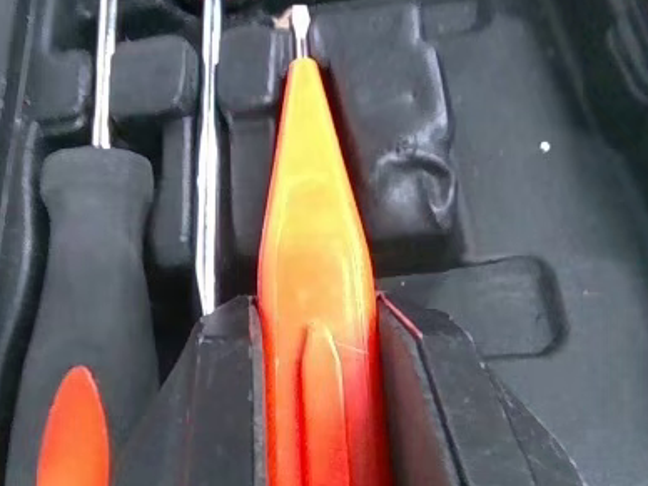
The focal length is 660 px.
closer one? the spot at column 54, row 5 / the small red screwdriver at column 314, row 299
the small red screwdriver at column 314, row 299
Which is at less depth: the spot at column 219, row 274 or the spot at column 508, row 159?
the spot at column 219, row 274
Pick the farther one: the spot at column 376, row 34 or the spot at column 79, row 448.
the spot at column 376, row 34
